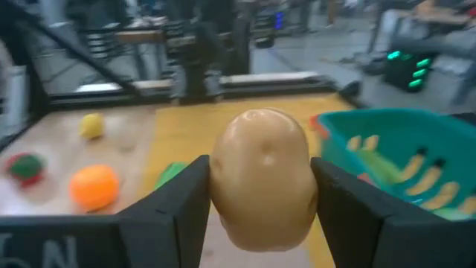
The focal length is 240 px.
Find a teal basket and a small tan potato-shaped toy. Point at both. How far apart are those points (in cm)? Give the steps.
Teal basket: pixel (405, 148), depth ≈ 34.4 cm
Small tan potato-shaped toy: pixel (263, 184), depth ≈ 8.8 cm
Gap across the image ≈ 23.2 cm
Depth gap = 34.4 − 8.8 = 25.6 cm
Straight-line distance = √(gap across the image² + depth gap²) = √(23.2² + 25.6²) = 34.5 cm
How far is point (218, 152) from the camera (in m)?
0.10
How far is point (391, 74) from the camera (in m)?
3.06
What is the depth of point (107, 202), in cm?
30.4
